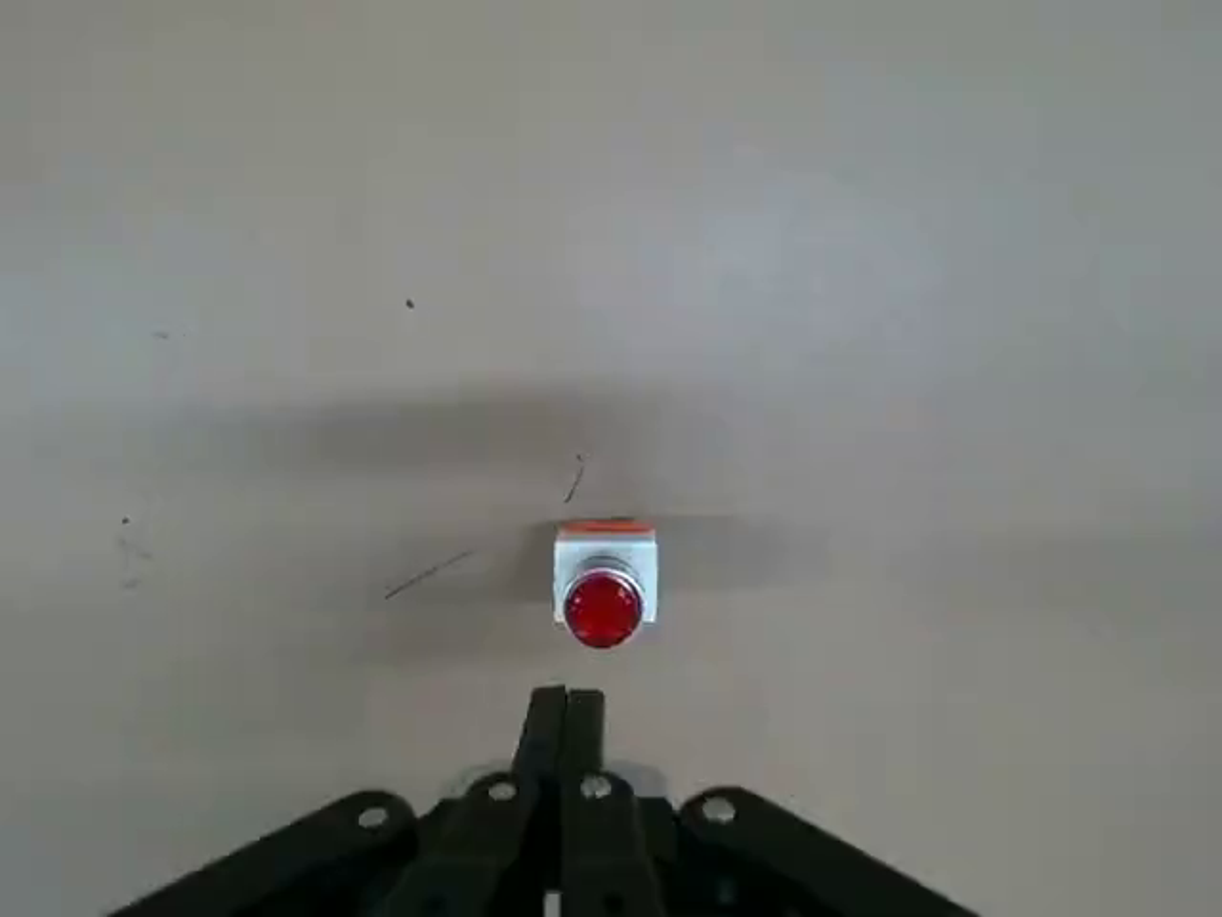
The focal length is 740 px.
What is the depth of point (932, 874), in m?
0.33
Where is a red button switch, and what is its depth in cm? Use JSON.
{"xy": [606, 587], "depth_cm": 23.6}
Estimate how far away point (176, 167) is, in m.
0.29
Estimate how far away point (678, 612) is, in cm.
31.4
